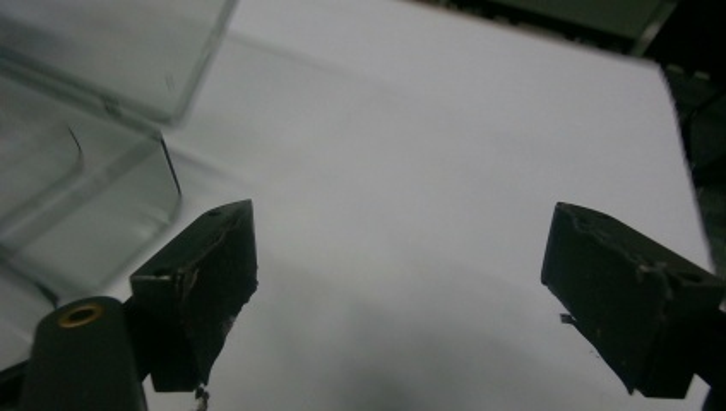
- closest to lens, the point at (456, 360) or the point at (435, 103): point at (456, 360)
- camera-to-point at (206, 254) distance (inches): 2.7
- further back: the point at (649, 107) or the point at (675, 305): point at (649, 107)
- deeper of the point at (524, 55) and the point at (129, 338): point at (524, 55)
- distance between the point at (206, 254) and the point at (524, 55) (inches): 13.6
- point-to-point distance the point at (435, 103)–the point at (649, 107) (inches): 7.1
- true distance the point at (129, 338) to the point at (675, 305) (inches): 3.4
